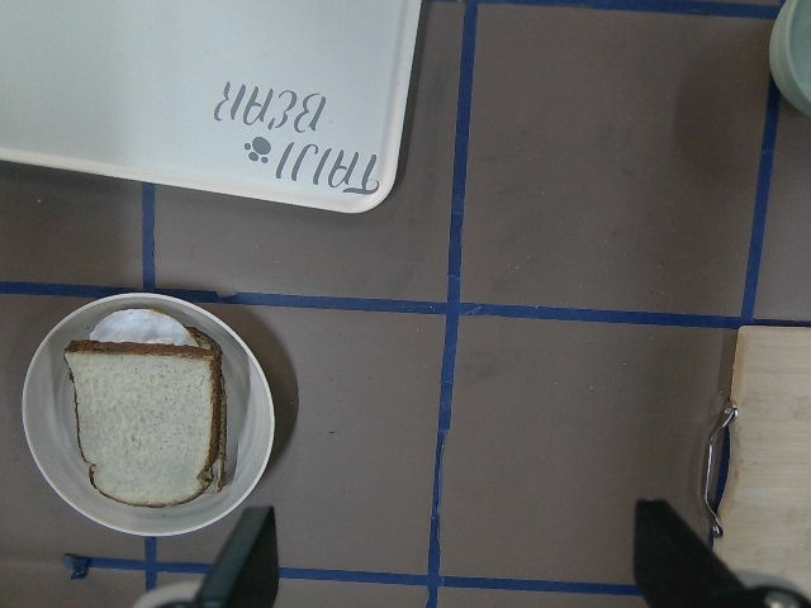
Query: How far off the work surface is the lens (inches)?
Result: 18.5 inches
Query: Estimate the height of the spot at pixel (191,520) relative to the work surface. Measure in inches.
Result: 0.6 inches
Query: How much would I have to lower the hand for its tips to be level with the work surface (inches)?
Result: 12.6 inches
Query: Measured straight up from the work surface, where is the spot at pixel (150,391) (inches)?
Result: 1.9 inches
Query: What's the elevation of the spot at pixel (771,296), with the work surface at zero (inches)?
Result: 0.0 inches
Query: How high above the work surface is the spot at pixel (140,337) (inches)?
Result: 1.0 inches
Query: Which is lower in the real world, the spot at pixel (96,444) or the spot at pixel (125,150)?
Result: the spot at pixel (125,150)
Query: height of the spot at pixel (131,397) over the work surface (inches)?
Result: 1.9 inches
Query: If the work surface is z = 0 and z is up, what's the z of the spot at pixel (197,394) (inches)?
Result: 1.8 inches
